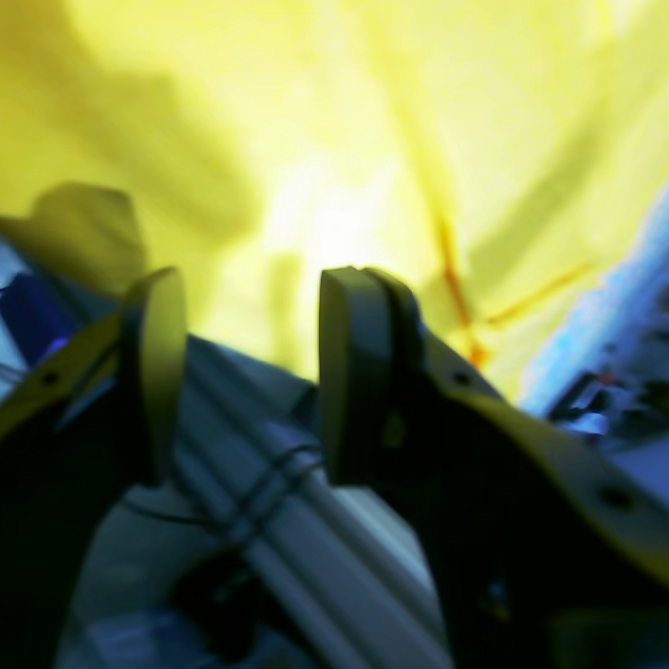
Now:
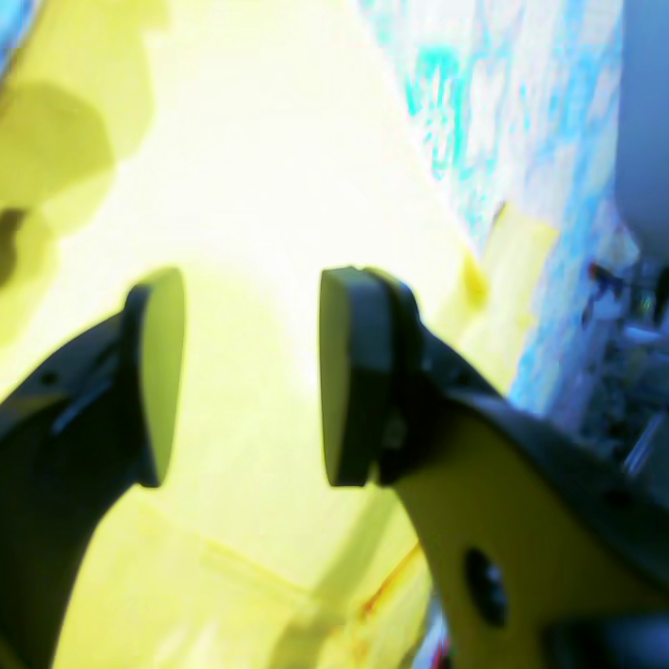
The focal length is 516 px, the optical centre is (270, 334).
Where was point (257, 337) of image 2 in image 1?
out of view
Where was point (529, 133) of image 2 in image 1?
out of view
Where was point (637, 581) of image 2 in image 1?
on the gripper
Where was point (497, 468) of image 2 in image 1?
on the gripper
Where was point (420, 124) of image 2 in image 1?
out of view
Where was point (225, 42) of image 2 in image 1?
out of view
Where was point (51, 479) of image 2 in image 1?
on the gripper
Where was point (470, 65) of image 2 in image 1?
out of view
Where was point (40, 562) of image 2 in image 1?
on the gripper
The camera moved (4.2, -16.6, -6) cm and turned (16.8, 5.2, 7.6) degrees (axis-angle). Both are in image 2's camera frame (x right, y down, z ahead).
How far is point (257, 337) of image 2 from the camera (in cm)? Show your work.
In image 1: out of view, so can't triangulate
Depth ≈ 26.9 cm
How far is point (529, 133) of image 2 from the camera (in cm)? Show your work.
In image 1: out of view, so can't triangulate
Depth ≈ 49.7 cm
